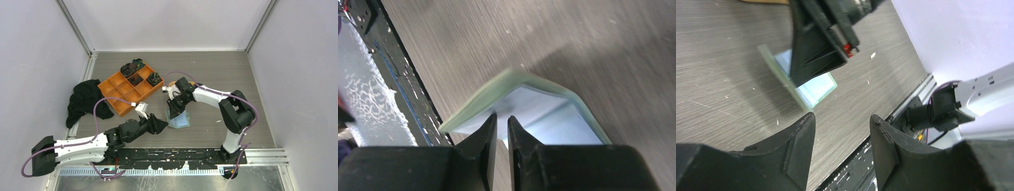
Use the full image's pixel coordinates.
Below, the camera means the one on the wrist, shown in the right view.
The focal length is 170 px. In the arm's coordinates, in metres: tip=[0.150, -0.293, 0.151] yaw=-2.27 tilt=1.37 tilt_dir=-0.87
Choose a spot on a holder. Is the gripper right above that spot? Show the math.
Holder: pixel (815, 85)
Where the gripper would land: (781, 140)
Gap right in the picture ≈ 0.037 m
Gap up in the picture ≈ 0.095 m
Picture right, in the arm's axes = (cos(yaw), sin(yaw)) = (cos(-2.27), sin(-2.27)) = (-0.644, -0.765)
Picture up, in the arm's axes = (-sin(yaw), cos(yaw)) = (0.765, -0.644)
Move = gap right * picture right + gap up * picture up = 0.037 * (-0.644, -0.765) + 0.095 * (0.765, -0.644) = (0.049, -0.089) m
Goal = tip + move = (0.150, -0.293) + (0.049, -0.089) = (0.199, -0.382) m
Length of the move = sqrt(0.049^2 + (-0.089)^2) = 0.102 m
Lined up (within 0.02 m)? 0.102 >= 0.02, so no
